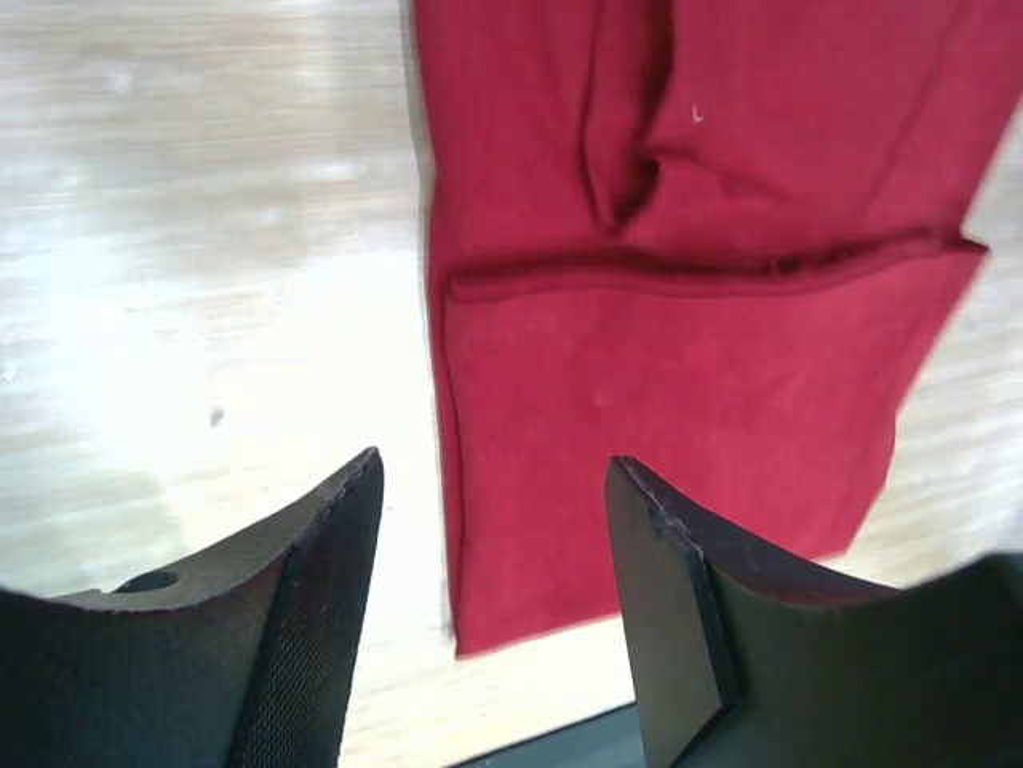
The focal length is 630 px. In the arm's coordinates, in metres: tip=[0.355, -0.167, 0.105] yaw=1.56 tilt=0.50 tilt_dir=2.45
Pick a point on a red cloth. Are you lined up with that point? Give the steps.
Red cloth: pixel (700, 263)
Spot straight below the gripper: (415, 317)
Gap right in the image: about 0.111 m
Gap up in the image: about 0.013 m
Image right, in the arm's axes = (cos(yaw), sin(yaw)) = (cos(1.56), sin(1.56)) = (0.011, 1.000)
Image up, in the arm's axes = (-sin(yaw), cos(yaw)) = (-1.000, 0.011)
Move = gap right * image right + gap up * image up = 0.111 * (0.011, 1.000) + 0.013 * (-1.000, 0.011) = (-0.012, 0.111) m
New position = tip + move = (0.355, -0.167) + (-0.012, 0.111) = (0.343, -0.056) m
Length of the move = sqrt((-0.012)^2 + 0.111^2) = 0.112 m
Lined up (within 0.02 m)? 0.112 >= 0.02, so no
